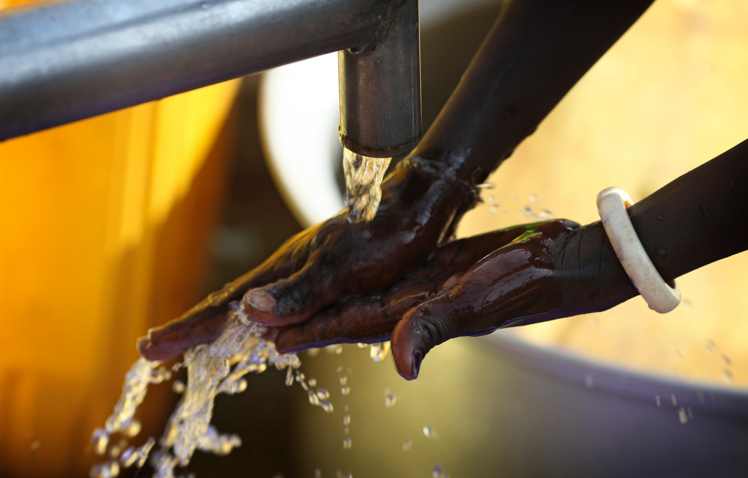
i need the depth for the white bangle bracelet near column 634, row 252
Roughly is fine.
~477 mm.
What distance is pixel column 502, row 140 from the camera at? Roughly is fine.
~591 mm.
Which is farther out, pixel column 81, row 42 or pixel column 523, row 350?
Pixel column 523, row 350.
